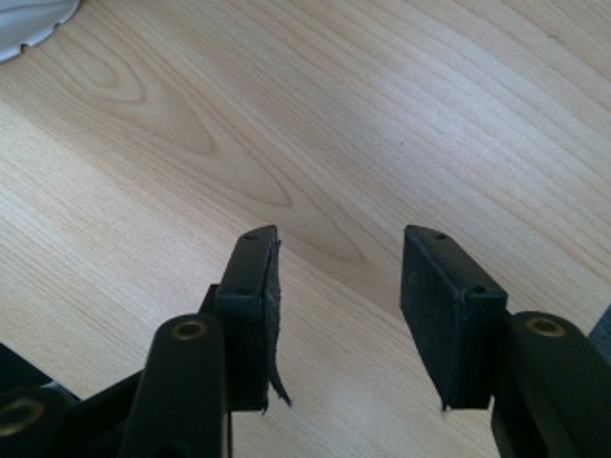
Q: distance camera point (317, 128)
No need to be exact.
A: The depth is 0.18 m.
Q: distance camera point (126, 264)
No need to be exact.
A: The depth is 0.18 m.
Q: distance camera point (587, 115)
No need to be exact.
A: The depth is 0.18 m.
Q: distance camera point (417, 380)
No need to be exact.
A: The depth is 0.18 m.
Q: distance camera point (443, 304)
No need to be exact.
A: The depth is 0.08 m.
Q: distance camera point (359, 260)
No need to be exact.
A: The depth is 0.18 m.
